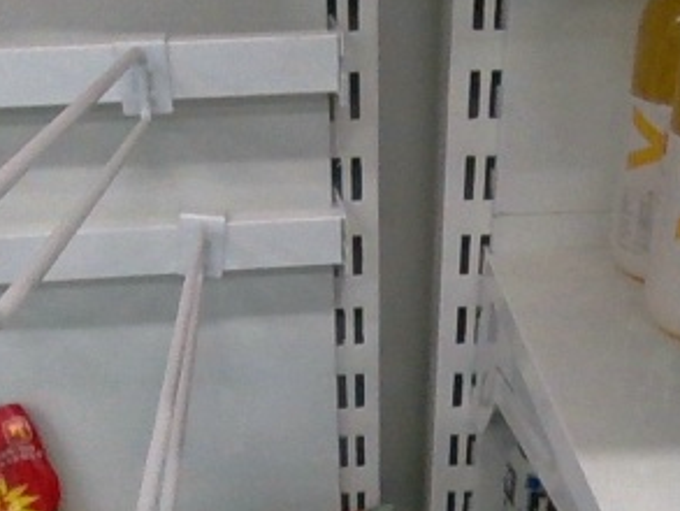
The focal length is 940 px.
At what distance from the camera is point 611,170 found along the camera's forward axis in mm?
546

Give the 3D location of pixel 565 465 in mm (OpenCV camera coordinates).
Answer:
(96, 90, 387)

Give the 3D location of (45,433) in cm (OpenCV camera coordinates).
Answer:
(-18.4, 11.2, 58.0)

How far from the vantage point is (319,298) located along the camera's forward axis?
0.570 meters

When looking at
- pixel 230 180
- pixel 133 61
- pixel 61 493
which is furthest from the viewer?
pixel 61 493

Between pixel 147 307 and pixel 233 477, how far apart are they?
0.140 meters

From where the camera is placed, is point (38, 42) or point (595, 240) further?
point (595, 240)

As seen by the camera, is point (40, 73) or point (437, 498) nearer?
point (40, 73)

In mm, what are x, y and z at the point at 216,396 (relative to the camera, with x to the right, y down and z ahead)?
(-78, 90, 589)

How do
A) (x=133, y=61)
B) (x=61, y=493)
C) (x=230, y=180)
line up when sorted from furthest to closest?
1. (x=61, y=493)
2. (x=230, y=180)
3. (x=133, y=61)

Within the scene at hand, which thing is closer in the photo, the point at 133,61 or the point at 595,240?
the point at 133,61

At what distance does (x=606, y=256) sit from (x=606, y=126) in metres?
0.075

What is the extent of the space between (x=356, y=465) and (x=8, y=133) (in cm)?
30.8

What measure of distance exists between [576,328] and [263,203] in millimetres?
187

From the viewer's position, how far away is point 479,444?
0.623 m

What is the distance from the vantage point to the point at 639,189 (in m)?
0.492

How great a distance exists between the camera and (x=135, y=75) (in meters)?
0.464

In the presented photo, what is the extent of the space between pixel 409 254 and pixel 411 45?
0.128 m

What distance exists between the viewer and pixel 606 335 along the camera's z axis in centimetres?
46.7

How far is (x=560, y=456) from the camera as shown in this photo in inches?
15.56

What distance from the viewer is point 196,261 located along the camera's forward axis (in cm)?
50.0

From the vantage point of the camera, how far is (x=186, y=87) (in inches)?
18.67

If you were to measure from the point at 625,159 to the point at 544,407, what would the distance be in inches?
6.18
